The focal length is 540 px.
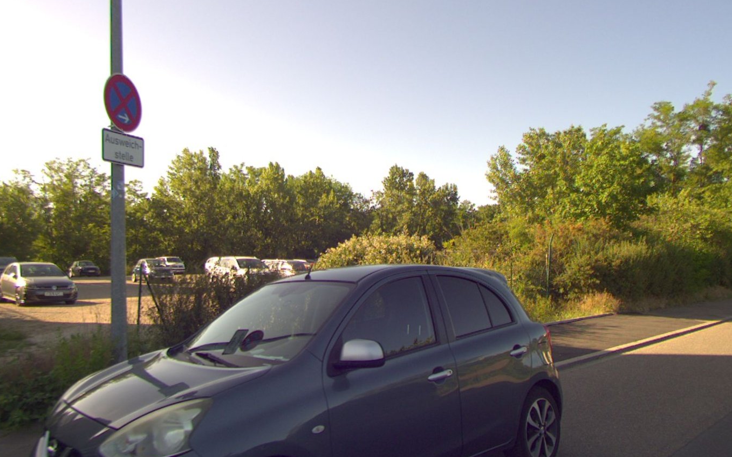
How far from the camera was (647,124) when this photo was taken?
4324 cm

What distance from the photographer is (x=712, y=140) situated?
41207mm

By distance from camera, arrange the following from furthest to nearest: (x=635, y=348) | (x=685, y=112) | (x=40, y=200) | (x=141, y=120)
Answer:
(x=40, y=200) > (x=685, y=112) > (x=635, y=348) > (x=141, y=120)

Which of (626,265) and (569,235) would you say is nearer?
(626,265)

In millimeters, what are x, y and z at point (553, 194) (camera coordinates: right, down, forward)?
(11392, -2003, 33887)

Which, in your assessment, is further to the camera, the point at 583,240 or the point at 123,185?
the point at 123,185

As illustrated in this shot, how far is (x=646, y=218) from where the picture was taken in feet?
74.2

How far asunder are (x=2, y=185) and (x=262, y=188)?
1639 inches

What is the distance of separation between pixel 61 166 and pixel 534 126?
5741 centimetres

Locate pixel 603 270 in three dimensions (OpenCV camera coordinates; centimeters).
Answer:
(648, 112, 1526)

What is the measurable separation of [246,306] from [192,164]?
2854 inches

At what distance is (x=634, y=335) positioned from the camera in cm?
1090

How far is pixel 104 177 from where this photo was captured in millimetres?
66493

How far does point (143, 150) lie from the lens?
5.73 m

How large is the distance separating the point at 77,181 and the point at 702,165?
66.8m

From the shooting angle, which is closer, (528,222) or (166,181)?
(528,222)

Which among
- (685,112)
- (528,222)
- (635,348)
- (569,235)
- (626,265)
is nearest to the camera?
(635,348)

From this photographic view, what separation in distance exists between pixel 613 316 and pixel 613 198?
5.84 m

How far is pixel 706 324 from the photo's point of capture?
13.2 m

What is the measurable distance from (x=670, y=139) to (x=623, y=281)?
2716cm

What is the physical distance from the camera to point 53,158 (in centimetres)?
6492

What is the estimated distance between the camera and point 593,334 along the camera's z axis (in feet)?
35.1

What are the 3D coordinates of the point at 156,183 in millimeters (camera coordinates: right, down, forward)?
(-30067, -6207, 74550)
